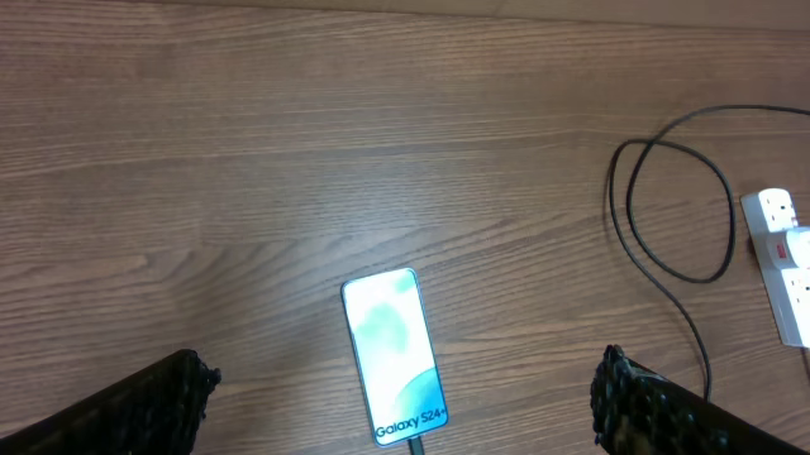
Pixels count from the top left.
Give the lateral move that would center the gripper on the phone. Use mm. left by 7 mm
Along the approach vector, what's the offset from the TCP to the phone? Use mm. 227 mm
